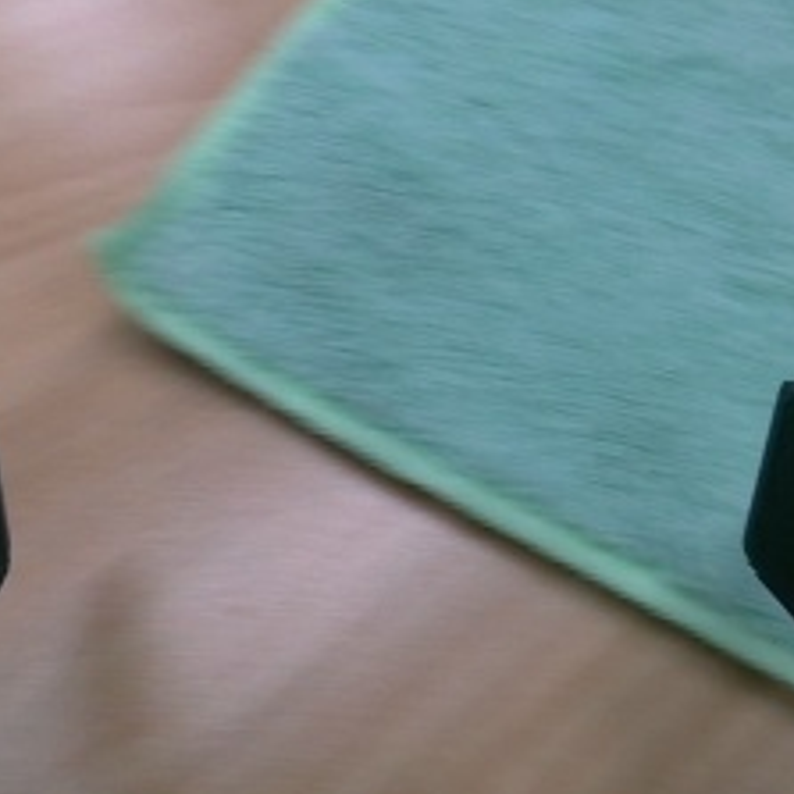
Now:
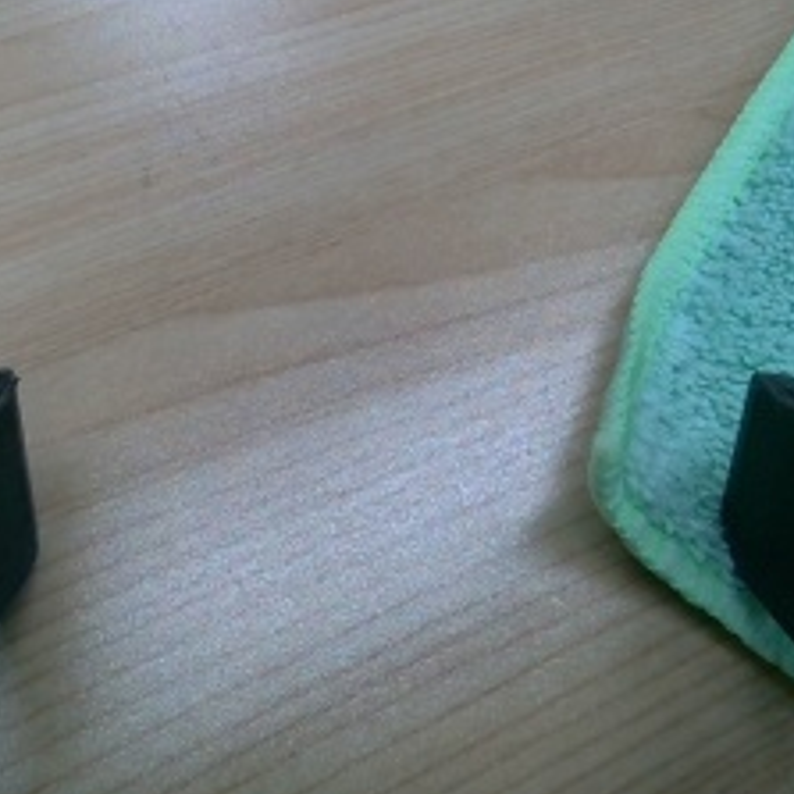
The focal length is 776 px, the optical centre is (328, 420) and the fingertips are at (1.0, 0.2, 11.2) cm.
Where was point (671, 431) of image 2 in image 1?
[186, 250]
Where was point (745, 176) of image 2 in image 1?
[269, 81]
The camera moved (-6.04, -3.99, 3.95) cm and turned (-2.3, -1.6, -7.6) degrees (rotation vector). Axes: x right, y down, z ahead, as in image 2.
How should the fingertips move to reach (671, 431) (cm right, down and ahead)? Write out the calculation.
Match in image 1: (186, 250)
Lens distortion: small
Without the rotation = (186, 250) rotated by (2.3, 1.6, 7.6) degrees = (233, 202)
Disparity in x = 233 − 671 = -438 px
Pixels from centre = 233 − 328 = -95 px
Depth = (focal length × move right − pixels from centre × move ahead) ÷ disparity = (776 × (-6.04) − (-95) × 3.95) ÷ (-438) = (-4687.04 − (-375.25)) ÷ (-438) = -4311.79 ÷ (-438) = 9.8 cm
Right of the camera = (x − centre x) × depth ÷ focal length = (671 − 328) × 9.8 ÷ 776 = 4.3 cm
Down from the camera = (y − centre y) × depth ÷ focal length = (431 − 420) × 9.8 ÷ 776 = 0.1 cm
From the fingertips = (right, down, depth) − fingertips = (4.3, 0.1, 9.8) − (1.0, 0.2, 11.2) = (3.3, -0.1, -1.4) cm
Would closing now pinch that exact spot? maybe
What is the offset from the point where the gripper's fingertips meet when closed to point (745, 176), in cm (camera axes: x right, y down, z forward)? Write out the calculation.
Match in image 1: (269, 81)
Lens distortion: small
Without the rotation = (269, 81) rotated by (2.3, 1.6, 7.6) degrees = (338, 40)
Disparity in x = 338 − 745 = -407 px
Pixels from centre = 338 − 328 = 10 px
Depth = (focal length × move right − pixels from centre × move ahead) ÷ disparity = (776 × (-6.04) − 10 × 3.95) ÷ (-407) = (-4687.04 − 39.5) ÷ (-407) = -4726.54 ÷ (-407) = 11.6 cm
Right of the camera = (x − centre x) × depth ÷ focal length = (745 − 328) × 11.6 ÷ 776 = 6.2 cm
Down from the camera = (y − centre y) × depth ÷ focal length = (176 − 420) × 11.6 ÷ 776 = -3.6 cm
From the fingertips = (right, down, depth) − fingertips = (6.2, -3.6, 11.6) − (1.0, 0.2, 11.2) = (5.2, -3.8, 0.4) cm
Would closing now pinch that exact spot? no
